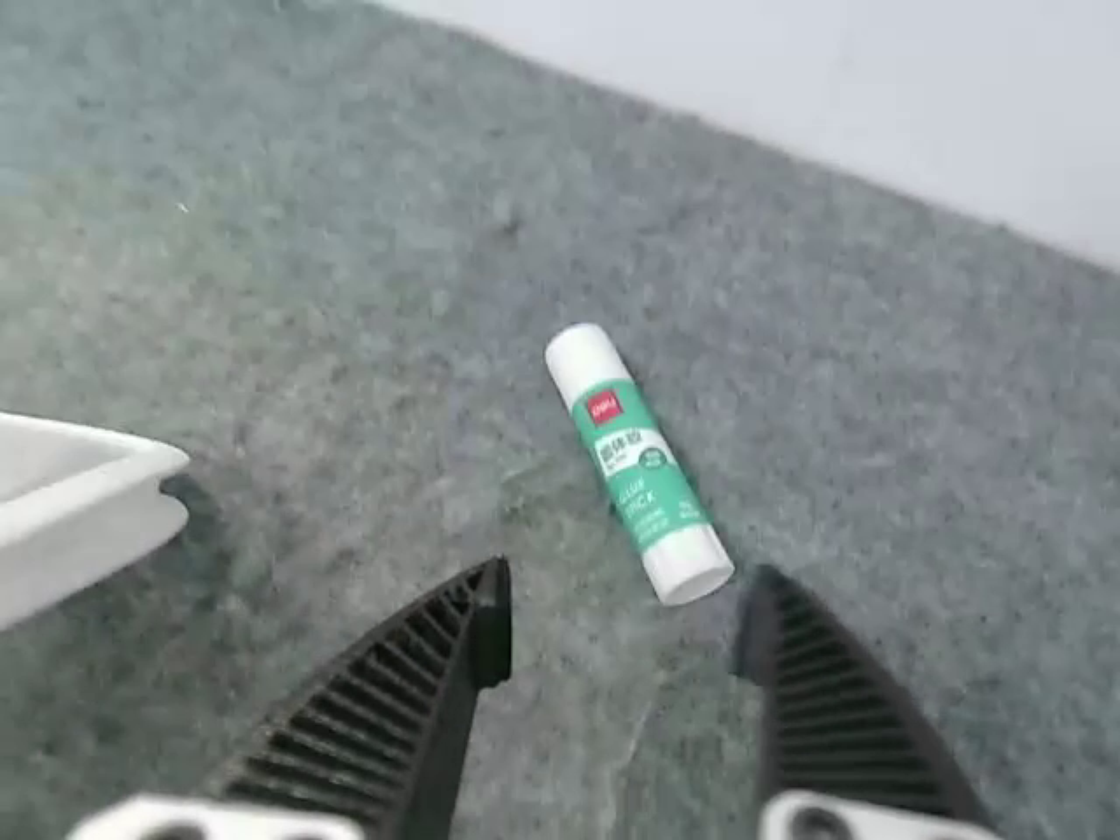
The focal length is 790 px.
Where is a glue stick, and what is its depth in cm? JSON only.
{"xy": [686, 560], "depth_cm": 19.2}
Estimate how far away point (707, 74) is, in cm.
32.7
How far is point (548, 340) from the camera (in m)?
0.26
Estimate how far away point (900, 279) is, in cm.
28.3
